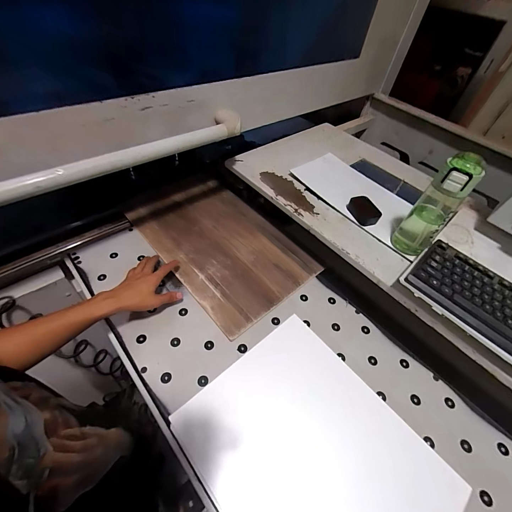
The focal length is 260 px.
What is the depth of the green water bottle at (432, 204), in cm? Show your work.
Edges: (476, 154), (401, 253)
Actual size ~ 26.0 cm
Size in pixels = sqrt((476 - 401)**2 + (253 - 154)**2) = 124 px
Depth = focal length * actual size / size in pixels = 260 * 26.0 / 124 = 54.5 cm
